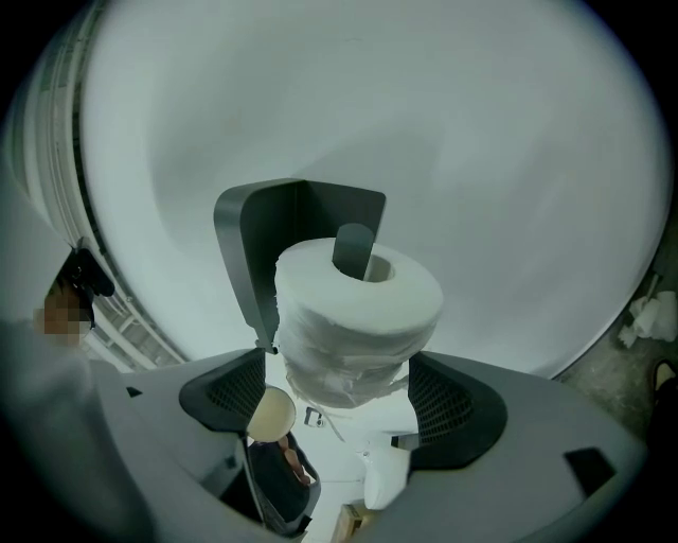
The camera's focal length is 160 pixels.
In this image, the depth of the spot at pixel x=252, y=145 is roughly 11.8 centimetres.
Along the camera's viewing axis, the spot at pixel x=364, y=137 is 10.3 centimetres out.
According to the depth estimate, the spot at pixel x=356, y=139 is 10.5 centimetres from the camera.
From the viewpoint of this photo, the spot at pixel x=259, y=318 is 12.2 centimetres away.
